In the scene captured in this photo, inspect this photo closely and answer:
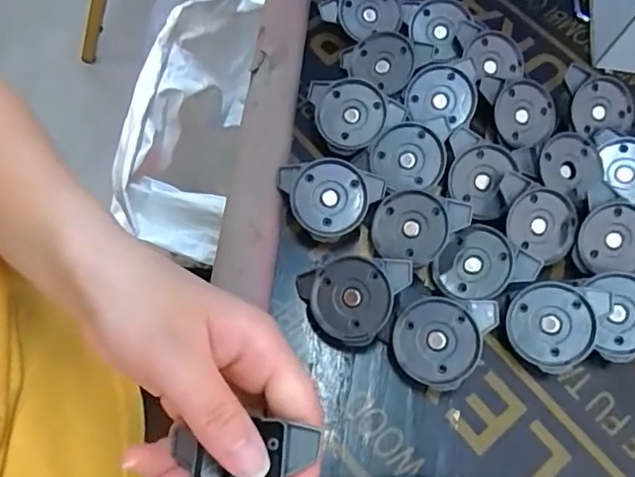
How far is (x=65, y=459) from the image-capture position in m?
0.318

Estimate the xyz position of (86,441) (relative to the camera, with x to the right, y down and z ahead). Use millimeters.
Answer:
(-136, 119, 329)

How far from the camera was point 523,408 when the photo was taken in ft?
0.939

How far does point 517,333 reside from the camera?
292 millimetres

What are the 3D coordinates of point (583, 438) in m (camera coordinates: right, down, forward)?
(0.135, 0.101, 0.283)

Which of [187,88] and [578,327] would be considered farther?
[187,88]

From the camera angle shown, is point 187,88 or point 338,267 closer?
point 338,267

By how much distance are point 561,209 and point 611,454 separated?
129mm

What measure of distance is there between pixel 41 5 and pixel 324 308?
1.434m

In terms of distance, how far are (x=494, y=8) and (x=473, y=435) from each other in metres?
0.304

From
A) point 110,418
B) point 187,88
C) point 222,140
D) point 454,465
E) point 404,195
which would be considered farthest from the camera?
point 222,140

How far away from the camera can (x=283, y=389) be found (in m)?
0.223

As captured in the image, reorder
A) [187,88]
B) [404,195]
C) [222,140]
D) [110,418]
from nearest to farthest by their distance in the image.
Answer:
[404,195] → [110,418] → [187,88] → [222,140]

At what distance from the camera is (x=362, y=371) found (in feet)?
0.976

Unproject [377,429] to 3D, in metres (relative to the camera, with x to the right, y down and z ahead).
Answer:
(0.030, 0.095, 0.279)

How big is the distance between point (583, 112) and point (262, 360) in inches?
10.23

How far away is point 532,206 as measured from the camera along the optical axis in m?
0.311

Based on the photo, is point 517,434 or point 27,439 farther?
point 27,439

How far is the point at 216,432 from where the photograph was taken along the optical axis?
0.680 ft

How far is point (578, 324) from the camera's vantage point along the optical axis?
0.283m

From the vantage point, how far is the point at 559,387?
0.292 metres

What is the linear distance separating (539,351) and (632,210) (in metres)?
0.097

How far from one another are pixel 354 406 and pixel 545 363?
0.328ft
